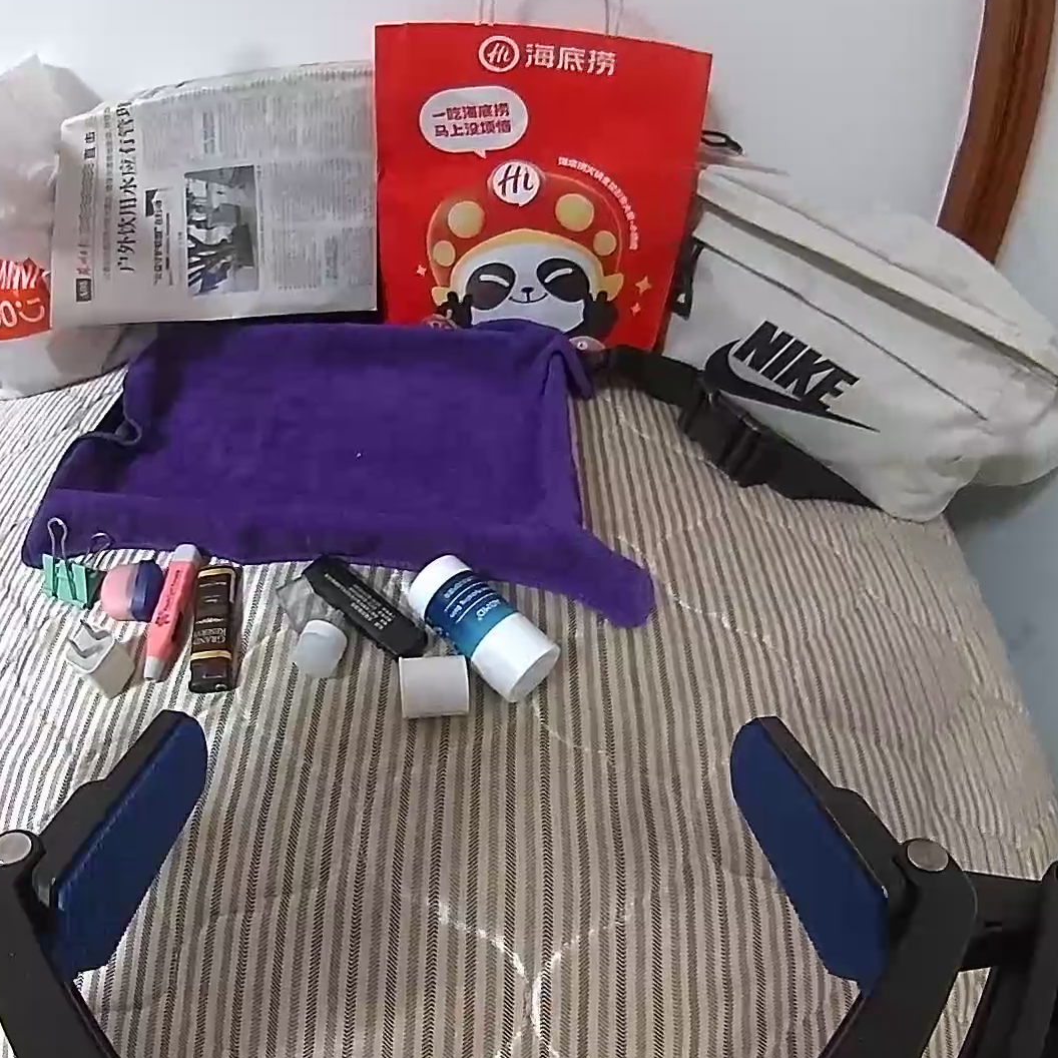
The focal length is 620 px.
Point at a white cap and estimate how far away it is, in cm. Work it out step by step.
Location: (432, 680)
Edge pixels: (400, 688), (468, 683)
Size in pixels = √((468 - 400)² + (688 - 683)²) = 68 px
Real size ≈ 3.1 cm
Distance from the camera = focal length · real size / size in pixels = 620 · 3.1 / 68 = 28.3 cm
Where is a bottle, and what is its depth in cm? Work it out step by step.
Location: (509, 653)
Edge pixels: (459, 650), (504, 600)
Size in pixels = √((504 - 459)² + (650 - 600)²) = 67 px
Real size ≈ 3.2 cm
Distance from the camera = focal length · real size / size in pixels = 620 · 3.2 / 67 = 29.6 cm
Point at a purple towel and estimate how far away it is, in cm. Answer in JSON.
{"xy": [287, 441], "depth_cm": 41.1}
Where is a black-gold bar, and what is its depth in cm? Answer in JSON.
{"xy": [214, 635], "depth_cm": 30.1}
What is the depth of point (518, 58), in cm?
31.5
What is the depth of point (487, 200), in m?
0.392
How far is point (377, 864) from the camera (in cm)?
23.7
